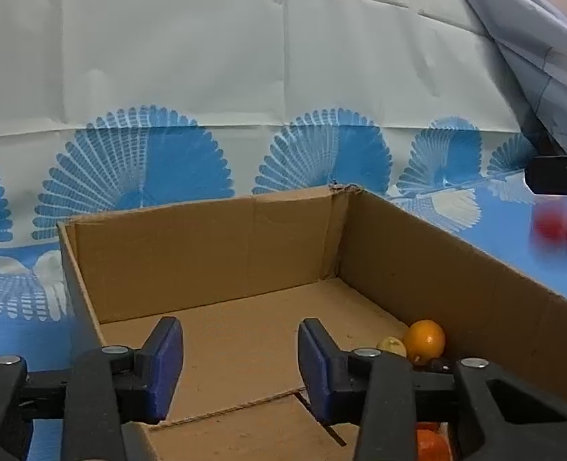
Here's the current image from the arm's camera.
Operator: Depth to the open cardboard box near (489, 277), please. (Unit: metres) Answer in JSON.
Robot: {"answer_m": 0.363}
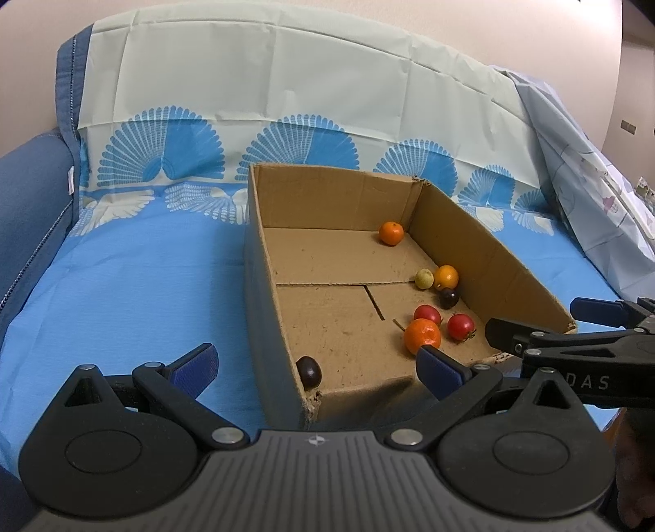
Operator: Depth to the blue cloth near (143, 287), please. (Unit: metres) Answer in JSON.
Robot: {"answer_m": 0.356}
